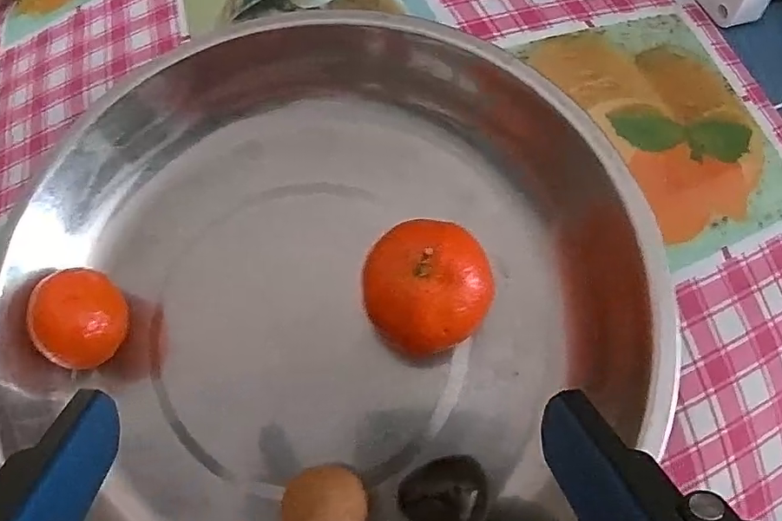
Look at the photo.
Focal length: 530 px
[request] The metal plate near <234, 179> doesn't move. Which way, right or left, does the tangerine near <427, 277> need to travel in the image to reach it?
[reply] left
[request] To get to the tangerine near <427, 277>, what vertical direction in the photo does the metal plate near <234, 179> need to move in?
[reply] down
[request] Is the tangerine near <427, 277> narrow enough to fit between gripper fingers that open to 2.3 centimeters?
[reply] no
